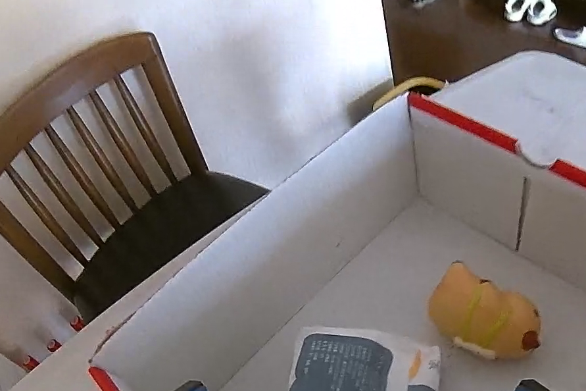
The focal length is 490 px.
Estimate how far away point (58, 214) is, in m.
0.84
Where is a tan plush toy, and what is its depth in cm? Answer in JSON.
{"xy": [492, 322], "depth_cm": 29.8}
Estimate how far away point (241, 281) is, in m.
0.30
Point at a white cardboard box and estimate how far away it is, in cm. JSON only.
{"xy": [354, 241], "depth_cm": 38.0}
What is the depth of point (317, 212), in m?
0.33
